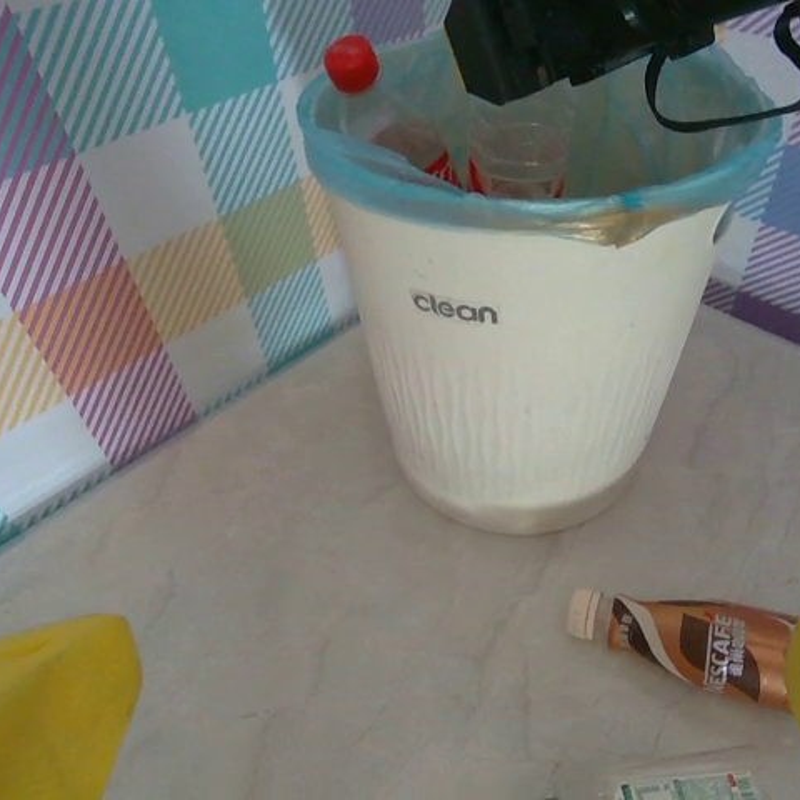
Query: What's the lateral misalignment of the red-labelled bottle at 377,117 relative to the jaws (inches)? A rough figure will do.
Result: left 2 in
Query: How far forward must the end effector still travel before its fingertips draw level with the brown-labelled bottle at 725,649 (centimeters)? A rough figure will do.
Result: 22 cm
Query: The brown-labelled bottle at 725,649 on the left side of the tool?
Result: no
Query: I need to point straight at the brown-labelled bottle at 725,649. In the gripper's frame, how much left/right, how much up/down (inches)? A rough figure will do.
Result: right 6 in, then down 9 in
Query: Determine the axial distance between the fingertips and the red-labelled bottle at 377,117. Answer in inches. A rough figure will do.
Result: 15 in
